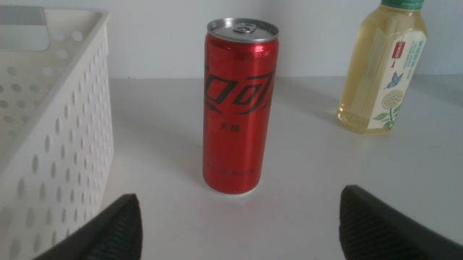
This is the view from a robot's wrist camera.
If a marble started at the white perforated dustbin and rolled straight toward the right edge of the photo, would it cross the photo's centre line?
yes
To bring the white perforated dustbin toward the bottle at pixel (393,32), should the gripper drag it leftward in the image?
no
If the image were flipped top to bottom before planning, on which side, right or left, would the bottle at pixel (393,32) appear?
right
